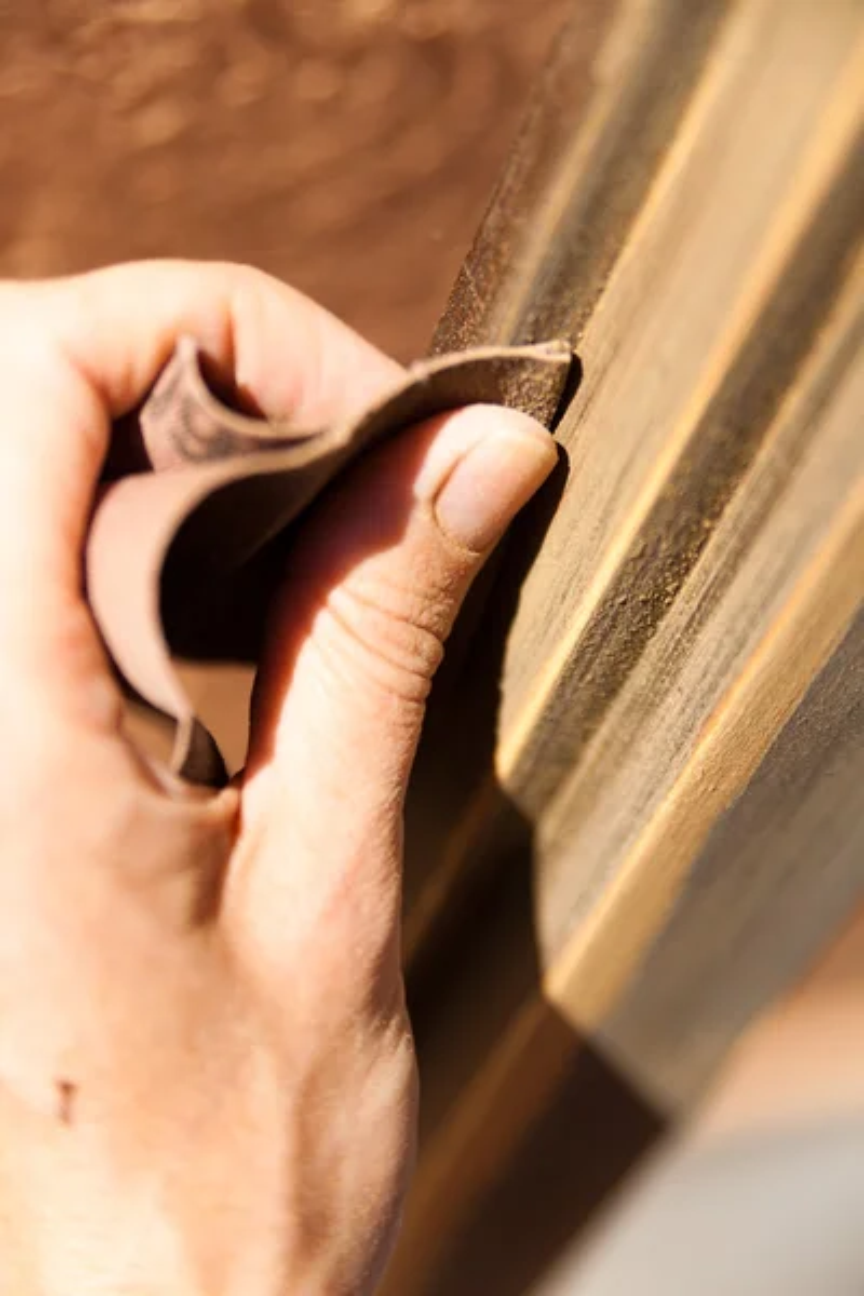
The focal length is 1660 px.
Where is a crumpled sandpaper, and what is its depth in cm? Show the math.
Position in the image: (247, 513)
Endpoints: (100, 629), (567, 344)
Apparent size = √((567 − 100)² + (629 − 344)²) = 547 px
Real size ≈ 7.3 cm
Distance = focal length × real size ÷ apparent size = 1660 × 7.3 ÷ 547 = 22.2 cm
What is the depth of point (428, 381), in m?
0.215
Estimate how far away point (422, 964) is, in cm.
31.7
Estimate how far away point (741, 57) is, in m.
0.196
